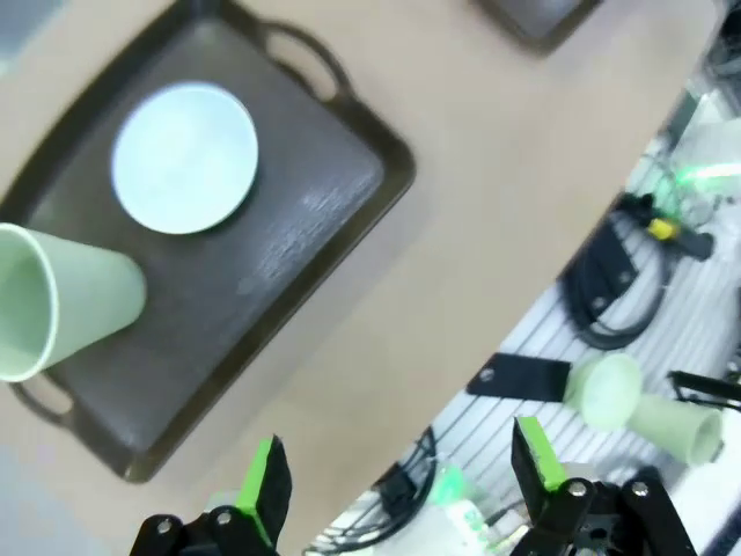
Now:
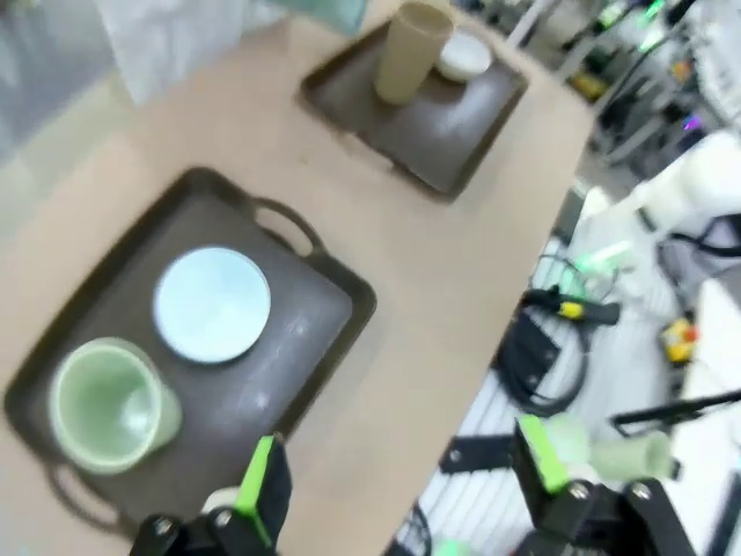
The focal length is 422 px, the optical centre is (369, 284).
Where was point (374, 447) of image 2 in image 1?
[380, 364]
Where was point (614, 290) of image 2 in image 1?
[712, 219]
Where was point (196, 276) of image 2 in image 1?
[166, 121]
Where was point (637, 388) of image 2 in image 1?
[705, 341]
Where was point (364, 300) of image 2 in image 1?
[399, 165]
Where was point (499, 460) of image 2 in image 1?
[535, 392]
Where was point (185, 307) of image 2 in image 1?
[148, 162]
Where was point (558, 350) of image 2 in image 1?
[636, 274]
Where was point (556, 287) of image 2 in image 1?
[649, 197]
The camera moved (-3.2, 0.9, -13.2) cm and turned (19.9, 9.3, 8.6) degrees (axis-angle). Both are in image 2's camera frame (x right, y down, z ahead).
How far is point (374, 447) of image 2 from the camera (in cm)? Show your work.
In image 1: (380, 364)
Lens distortion: too large to triangulate
Estimated depth ≈ 45.1 cm
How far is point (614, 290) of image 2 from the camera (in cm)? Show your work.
In image 1: (712, 219)
Lens distortion: too large to triangulate
Estimated depth ≈ 78.7 cm
